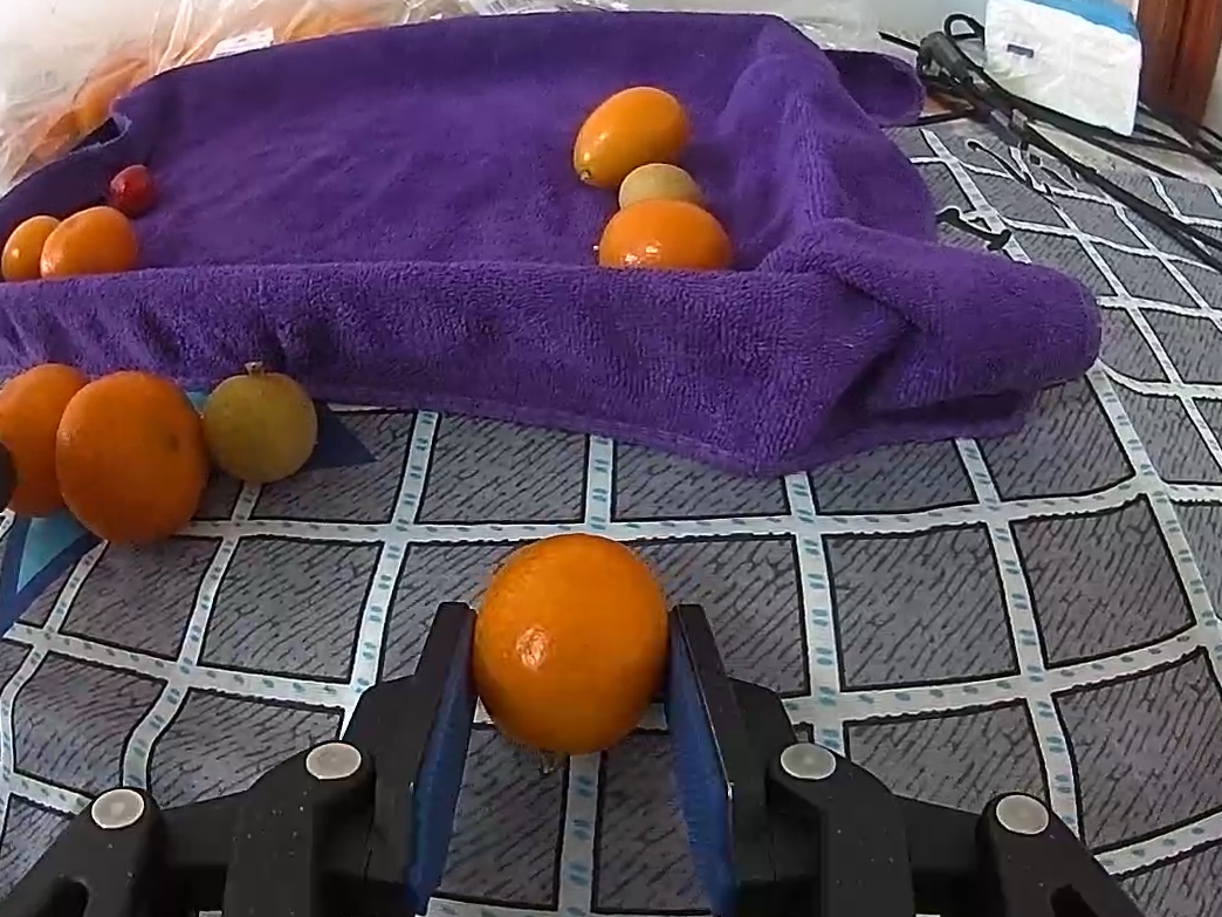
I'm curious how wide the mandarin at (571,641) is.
29 mm
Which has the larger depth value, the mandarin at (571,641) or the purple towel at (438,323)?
the purple towel
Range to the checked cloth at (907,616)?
124 mm
